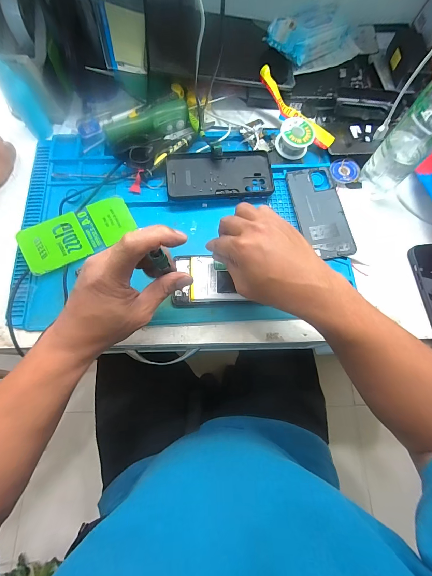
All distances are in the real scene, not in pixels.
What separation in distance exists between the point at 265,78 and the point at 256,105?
0.05m

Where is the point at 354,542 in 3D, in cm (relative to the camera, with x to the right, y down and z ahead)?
(10.8, 19.9, 20.3)

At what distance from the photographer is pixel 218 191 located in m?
0.40

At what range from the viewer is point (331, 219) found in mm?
394

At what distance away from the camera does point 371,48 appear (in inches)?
18.75

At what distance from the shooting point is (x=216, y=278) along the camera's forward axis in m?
0.36

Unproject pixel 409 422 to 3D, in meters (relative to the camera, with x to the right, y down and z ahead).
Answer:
(0.205, 0.142, 0.275)

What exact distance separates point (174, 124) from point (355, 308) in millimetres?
389

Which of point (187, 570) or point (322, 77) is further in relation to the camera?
point (322, 77)

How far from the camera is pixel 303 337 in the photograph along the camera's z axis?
0.35m

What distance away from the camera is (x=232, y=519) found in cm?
24.4

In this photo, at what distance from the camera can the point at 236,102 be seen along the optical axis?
1.538 feet

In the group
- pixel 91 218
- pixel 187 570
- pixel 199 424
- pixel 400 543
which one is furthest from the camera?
pixel 199 424

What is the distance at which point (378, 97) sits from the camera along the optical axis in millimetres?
462

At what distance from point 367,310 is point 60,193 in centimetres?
44.8

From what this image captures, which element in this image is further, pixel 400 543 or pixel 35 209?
pixel 35 209

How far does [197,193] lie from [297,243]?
196 mm

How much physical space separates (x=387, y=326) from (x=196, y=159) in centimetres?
34.8

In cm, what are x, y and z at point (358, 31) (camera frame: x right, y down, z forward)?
(26.8, -48.1, 48.8)

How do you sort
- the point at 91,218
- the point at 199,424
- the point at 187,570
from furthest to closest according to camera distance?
1. the point at 199,424
2. the point at 91,218
3. the point at 187,570

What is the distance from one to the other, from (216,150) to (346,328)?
30.3 centimetres

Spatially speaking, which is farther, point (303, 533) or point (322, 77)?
point (322, 77)

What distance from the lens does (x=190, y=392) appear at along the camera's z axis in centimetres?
51.0
